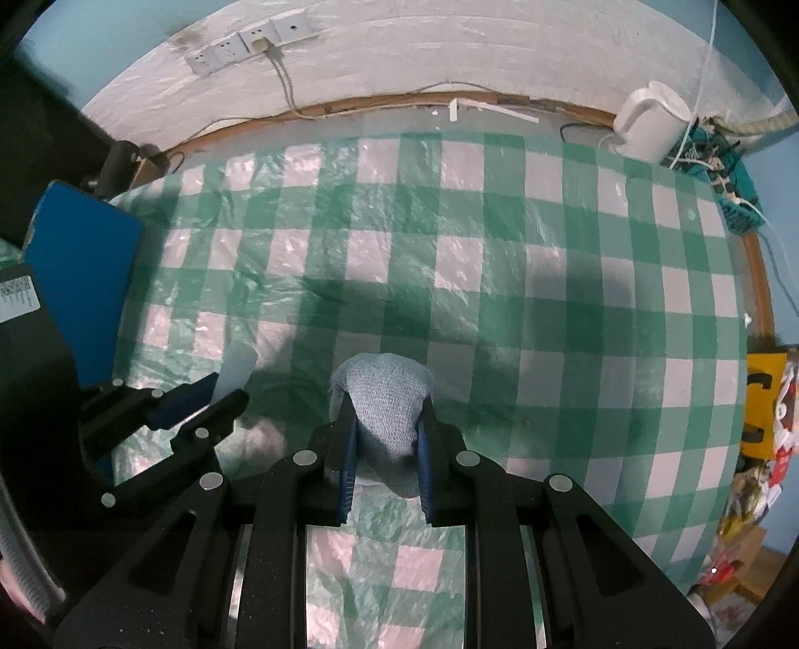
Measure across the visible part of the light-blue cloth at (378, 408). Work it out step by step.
Physical span ~ 4.3 cm
Edges: (370, 467), (386, 353)
Apparent span = sqrt((386 - 370)**2 + (467 - 353)**2) = 115 px
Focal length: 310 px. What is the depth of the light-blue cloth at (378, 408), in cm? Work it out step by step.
Depth = focal length * physical span / apparent span = 310 * 4.3 / 115 = 11.6 cm
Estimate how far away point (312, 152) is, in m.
0.200
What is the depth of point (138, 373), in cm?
20.1
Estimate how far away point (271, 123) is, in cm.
70.0
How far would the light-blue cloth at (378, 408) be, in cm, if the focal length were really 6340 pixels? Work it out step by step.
Depth = focal length * physical span / apparent span = 6340 * 4.3 / 115 = 237.1 cm
